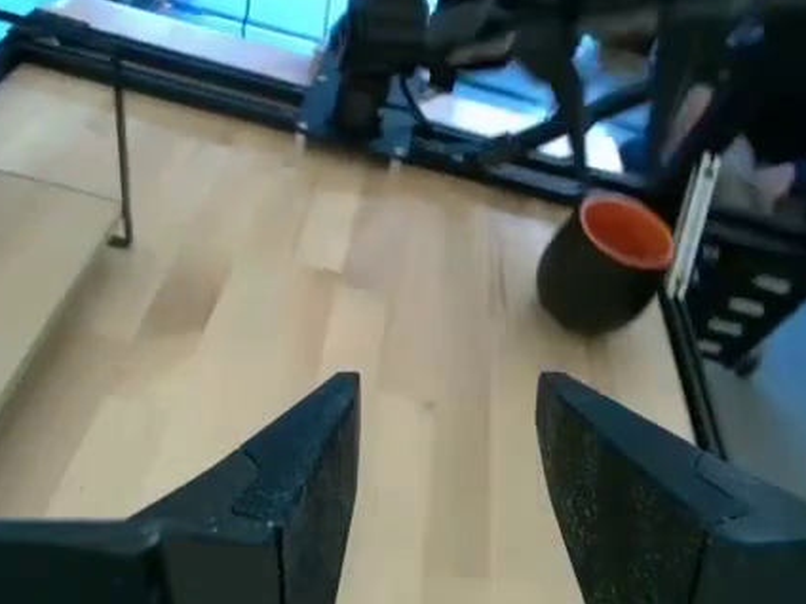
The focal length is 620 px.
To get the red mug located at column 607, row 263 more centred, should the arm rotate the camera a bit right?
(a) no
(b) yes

(b)

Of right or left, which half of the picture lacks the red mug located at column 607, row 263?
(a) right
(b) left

(b)

